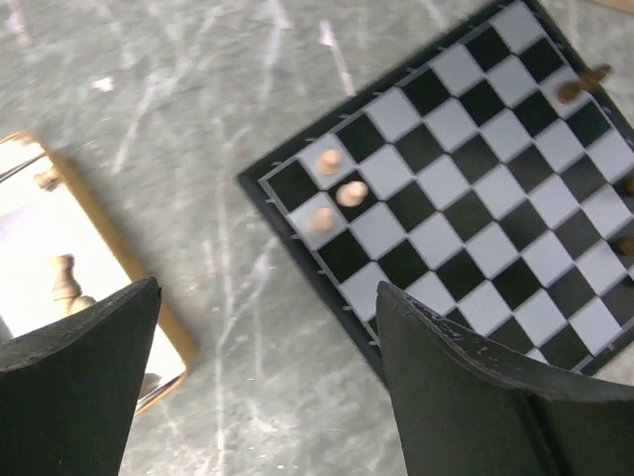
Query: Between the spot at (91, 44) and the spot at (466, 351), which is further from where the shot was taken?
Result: The spot at (91, 44)
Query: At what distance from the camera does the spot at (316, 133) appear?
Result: Around 31.9 cm
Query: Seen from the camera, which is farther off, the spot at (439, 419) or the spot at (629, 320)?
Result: The spot at (629, 320)
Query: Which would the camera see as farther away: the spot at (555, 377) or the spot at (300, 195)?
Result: The spot at (300, 195)
